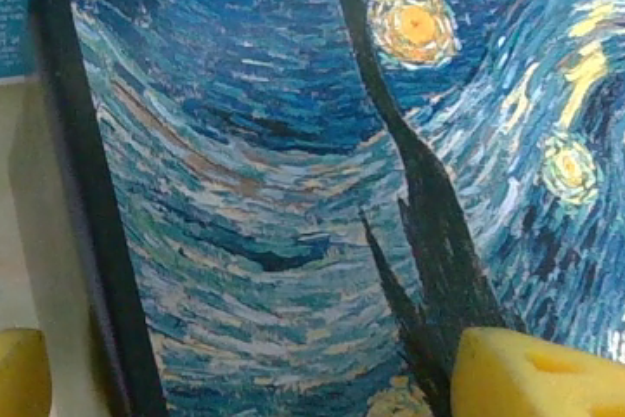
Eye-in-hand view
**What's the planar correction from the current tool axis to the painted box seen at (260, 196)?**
Right by 0.0 inches, then up by 0.7 inches

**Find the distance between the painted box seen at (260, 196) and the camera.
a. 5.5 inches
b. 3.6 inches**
b.

